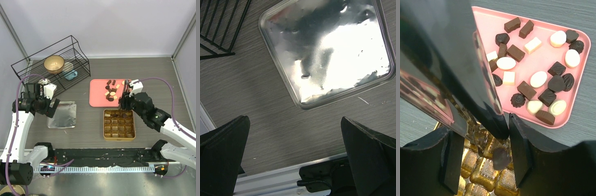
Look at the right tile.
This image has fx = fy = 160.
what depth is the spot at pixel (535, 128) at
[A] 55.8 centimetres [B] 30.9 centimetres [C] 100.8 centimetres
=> B
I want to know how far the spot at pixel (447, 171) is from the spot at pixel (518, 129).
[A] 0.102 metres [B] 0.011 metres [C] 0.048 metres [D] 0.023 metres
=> C
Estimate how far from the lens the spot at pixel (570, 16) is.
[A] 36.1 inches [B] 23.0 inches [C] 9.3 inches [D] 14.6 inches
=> D
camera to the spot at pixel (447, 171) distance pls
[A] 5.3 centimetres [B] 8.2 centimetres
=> B
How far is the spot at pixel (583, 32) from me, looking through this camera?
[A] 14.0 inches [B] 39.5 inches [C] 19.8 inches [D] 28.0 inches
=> A
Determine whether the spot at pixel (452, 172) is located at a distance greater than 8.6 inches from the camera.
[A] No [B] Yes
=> A
